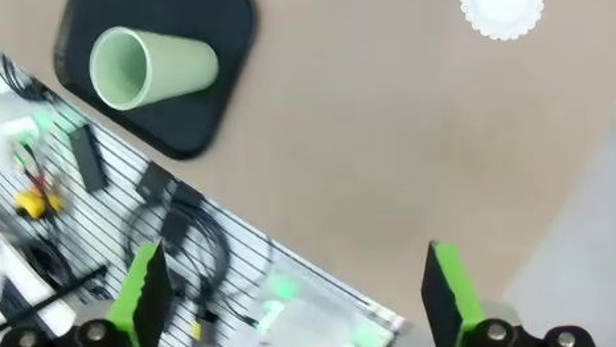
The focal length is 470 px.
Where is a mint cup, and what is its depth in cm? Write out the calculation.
Pixel: (124, 78)
Endpoints: (146, 104), (159, 34)
Apparent size = √((159 - 146)² + (104 - 34)²) = 71 px
True size ≈ 8.0 cm
Distance from the camera = focal length × true size / apparent size = 470 × 8.0 / 71 = 53.0 cm
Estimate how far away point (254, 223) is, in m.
0.64
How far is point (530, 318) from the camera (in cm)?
127.7
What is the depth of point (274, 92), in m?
0.60
